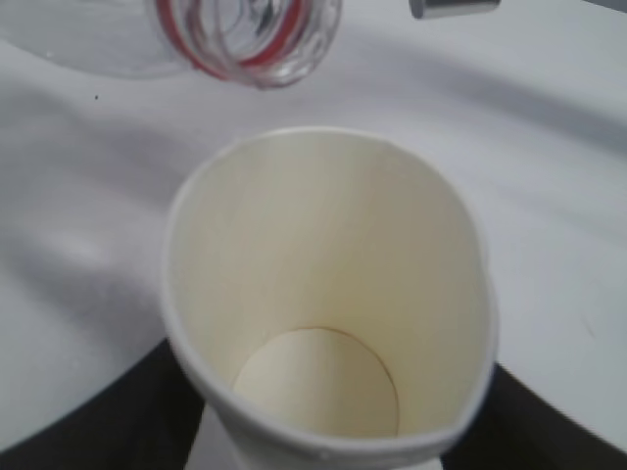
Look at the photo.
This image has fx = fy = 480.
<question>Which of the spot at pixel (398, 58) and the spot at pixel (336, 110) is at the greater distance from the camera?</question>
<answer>The spot at pixel (398, 58).</answer>
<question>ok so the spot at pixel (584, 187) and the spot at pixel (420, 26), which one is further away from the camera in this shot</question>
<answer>The spot at pixel (420, 26).</answer>
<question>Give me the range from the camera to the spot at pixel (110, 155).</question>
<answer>About 296mm.</answer>
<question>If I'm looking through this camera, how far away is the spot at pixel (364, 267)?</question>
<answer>About 147mm.</answer>
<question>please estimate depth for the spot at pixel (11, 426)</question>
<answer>About 184mm.</answer>
